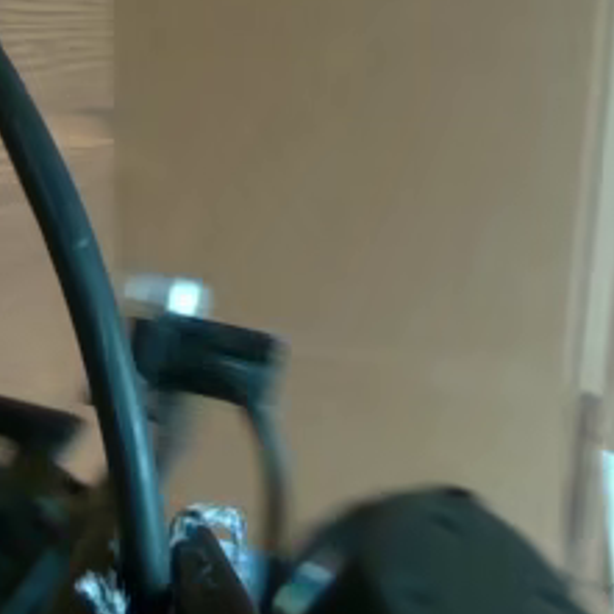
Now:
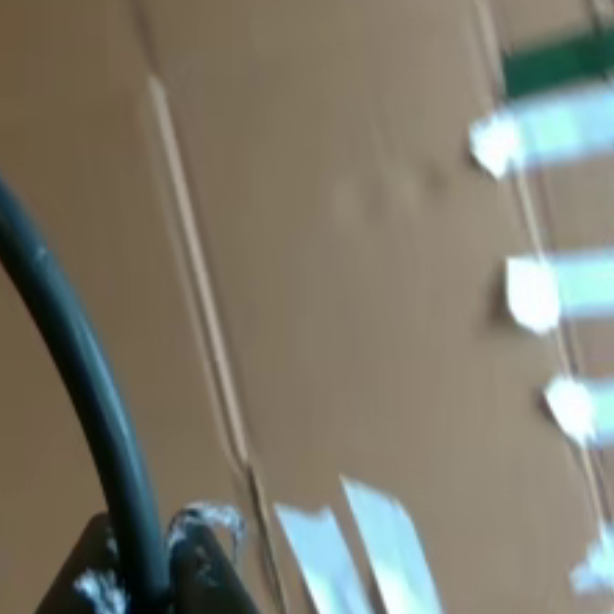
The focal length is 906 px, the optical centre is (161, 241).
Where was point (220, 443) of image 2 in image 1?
[567, 364]
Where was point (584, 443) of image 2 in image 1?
out of view
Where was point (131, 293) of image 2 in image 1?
[517, 167]
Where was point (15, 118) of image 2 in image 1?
out of view
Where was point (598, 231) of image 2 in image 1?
out of view
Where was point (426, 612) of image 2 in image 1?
out of view
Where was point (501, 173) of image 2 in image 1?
out of view
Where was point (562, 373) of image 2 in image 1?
out of view
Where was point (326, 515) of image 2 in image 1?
out of view
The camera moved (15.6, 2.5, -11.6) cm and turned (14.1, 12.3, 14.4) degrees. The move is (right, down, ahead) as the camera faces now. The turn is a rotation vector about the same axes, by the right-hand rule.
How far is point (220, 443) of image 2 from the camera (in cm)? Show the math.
In image 1: (567, 364)
Lens distortion: small
Without the rotation = (567, 364) rotated by (-14.1, -12.3, -14.4) degrees = (411, 502)
Disparity in x = 411 − 220 = 191 px
Pixels from centre = 411 − 161 = 250 px
Depth = (focal length × move right − pixels from centre × move ahead) / disparity = (906 × 15.6 − 250 × (-11.6)) / 191 = (14133.6 − (-2900)) / 191 = 17033.6 / 191 = 89.2 cm
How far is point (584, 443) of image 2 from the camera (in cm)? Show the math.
In image 1: out of view, so can't triangulate
Estimated depth ≈ 81.1 cm
